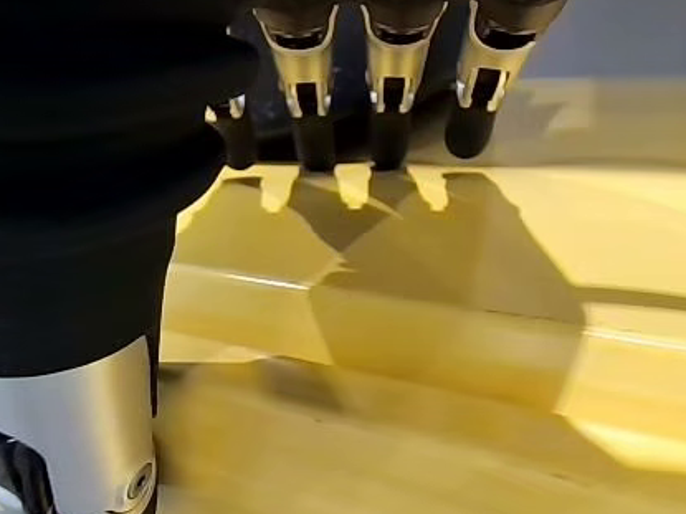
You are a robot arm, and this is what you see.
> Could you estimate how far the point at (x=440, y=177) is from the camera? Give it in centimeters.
Around 14.6 cm.
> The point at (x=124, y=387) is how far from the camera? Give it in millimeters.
The point at (x=124, y=387) sits about 75 mm away.
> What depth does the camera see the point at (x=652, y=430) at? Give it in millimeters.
It's roughly 71 mm from the lens.
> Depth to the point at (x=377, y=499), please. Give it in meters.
Its depth is about 0.082 m.
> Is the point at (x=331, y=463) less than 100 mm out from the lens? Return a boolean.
true
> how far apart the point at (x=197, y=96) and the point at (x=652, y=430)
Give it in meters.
Estimated: 0.072 m.
